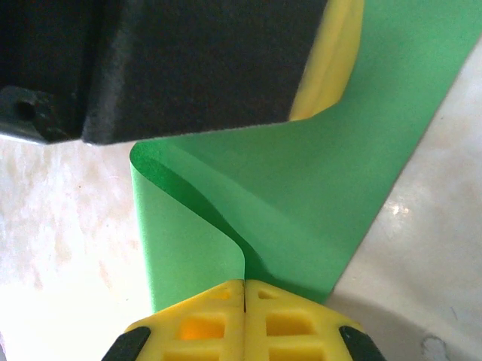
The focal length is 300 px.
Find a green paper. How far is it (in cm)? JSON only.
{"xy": [294, 192], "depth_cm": 9.8}
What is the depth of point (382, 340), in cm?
7.8
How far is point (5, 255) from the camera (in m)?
0.231
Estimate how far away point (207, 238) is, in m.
0.111
